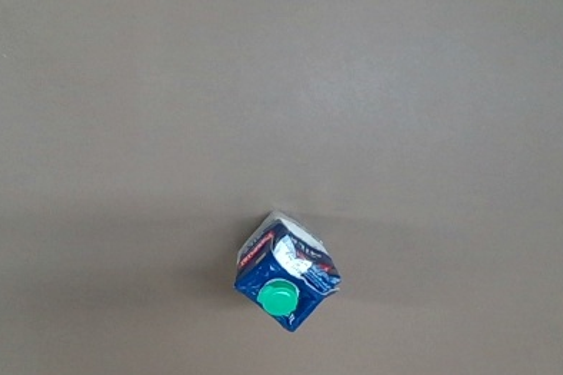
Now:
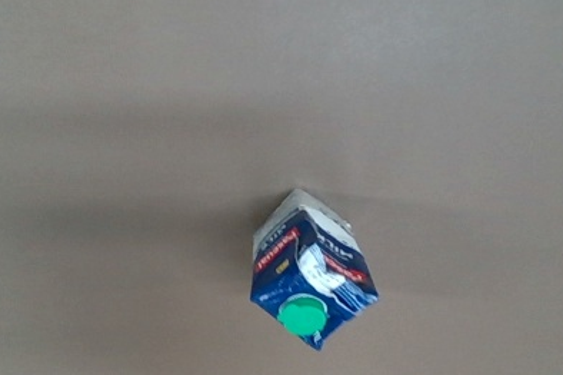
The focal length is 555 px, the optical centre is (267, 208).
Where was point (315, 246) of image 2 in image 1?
[287, 238]
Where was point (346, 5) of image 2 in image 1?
[310, 55]
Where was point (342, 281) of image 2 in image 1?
[310, 265]
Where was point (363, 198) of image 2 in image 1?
[332, 217]
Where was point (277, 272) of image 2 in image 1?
[256, 263]
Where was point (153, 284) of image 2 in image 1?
[148, 300]
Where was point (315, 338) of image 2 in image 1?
[289, 319]
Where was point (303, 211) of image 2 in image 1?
[278, 220]
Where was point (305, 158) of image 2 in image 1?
[280, 183]
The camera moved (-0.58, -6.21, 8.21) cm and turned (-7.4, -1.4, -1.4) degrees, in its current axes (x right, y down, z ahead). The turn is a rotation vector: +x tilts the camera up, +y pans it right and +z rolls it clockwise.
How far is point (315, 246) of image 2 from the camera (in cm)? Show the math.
In image 1: (287, 238)
Lens distortion: small
Corrected for the turn = (287, 238) rotated by (7.4, 1.4, 1.4) degrees = (301, 167)
Shift in y = 167 - 246 = -79 px
Pixels from centre = 167 - 208 = -41 px
Depth = (focal length × move down - pixels from centre × move ahead) / shift = (555 × (-6.21) - (-41) × 8.21) / (-79) = (-3446.55 - (-336.61)) / (-79) = -3109.94 / (-79) = 39.4 cm
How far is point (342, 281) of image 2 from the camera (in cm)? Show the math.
In image 1: (310, 265)
Lens distortion: small
Corrected for the turn = (310, 265) rotated by (7.4, 1.4, 1.4) degrees = (323, 194)
Shift in y = 194 - 281 = -87 px
Pixels from centre = 194 - 208 = -14 px
Depth = (focal length × move down - pixels from centre × move ahead) / shift = (555 × (-6.21) - (-14) × 8.21) / (-87) = (-3446.55 - (-114.94)) / (-87) = -3331.61 / (-87) = 38.3 cm
